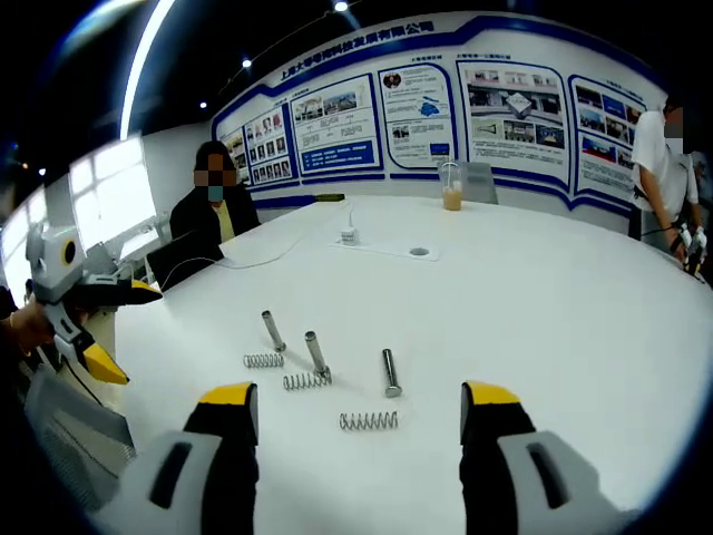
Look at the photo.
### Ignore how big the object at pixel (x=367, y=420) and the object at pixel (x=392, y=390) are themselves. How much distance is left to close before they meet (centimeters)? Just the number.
1.9

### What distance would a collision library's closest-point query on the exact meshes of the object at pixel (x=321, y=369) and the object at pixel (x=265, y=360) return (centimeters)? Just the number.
4.6

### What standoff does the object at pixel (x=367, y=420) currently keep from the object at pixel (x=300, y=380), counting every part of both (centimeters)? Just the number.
4.8

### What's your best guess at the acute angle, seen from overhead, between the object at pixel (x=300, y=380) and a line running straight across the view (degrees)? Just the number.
7

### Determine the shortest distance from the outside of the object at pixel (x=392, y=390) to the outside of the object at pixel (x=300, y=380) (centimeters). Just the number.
5.8

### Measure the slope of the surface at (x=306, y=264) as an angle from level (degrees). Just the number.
0

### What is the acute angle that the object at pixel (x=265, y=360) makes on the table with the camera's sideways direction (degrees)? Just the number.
2

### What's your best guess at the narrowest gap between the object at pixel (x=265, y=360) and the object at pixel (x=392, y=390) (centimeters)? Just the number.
11.8

